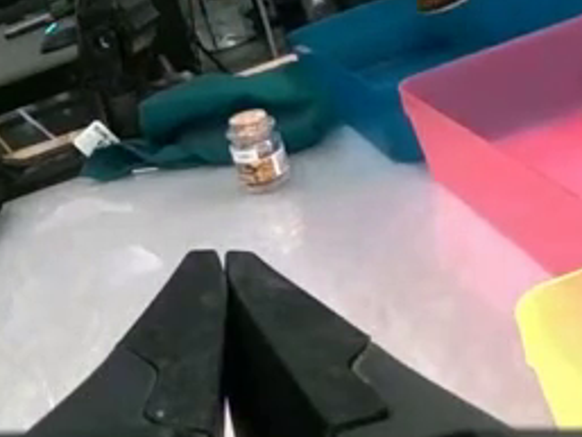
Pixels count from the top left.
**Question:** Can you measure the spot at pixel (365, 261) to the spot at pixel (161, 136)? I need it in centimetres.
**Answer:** approx. 28.2 centimetres

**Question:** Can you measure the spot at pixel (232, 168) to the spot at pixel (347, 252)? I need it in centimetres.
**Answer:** approx. 19.9 centimetres

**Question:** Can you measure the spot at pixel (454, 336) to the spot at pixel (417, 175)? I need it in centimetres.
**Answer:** approx. 18.3 centimetres

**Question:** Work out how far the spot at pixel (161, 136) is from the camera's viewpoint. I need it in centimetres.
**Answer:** approx. 67.3 centimetres

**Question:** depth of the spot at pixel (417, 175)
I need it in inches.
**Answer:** approx. 21.6 inches

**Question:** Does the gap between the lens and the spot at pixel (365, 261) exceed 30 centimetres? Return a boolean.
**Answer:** true

